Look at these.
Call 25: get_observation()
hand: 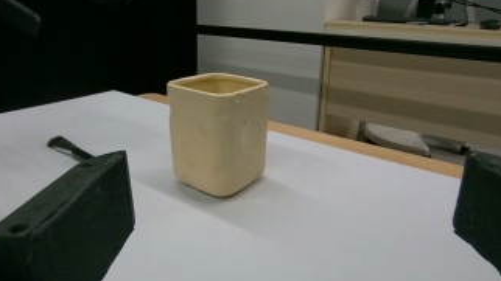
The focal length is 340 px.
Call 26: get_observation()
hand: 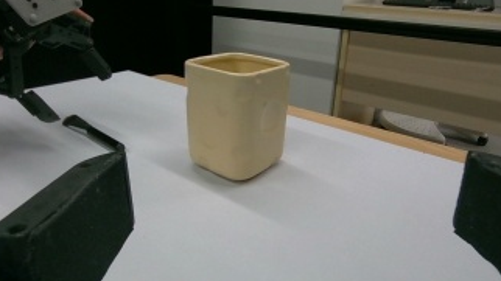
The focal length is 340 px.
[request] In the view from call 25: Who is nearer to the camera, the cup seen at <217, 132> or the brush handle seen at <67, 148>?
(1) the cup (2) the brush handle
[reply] (1) the cup
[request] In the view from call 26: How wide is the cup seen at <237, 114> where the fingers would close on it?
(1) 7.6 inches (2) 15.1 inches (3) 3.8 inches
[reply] (3) 3.8 inches
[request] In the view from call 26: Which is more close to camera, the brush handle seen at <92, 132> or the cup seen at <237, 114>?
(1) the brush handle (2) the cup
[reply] (2) the cup
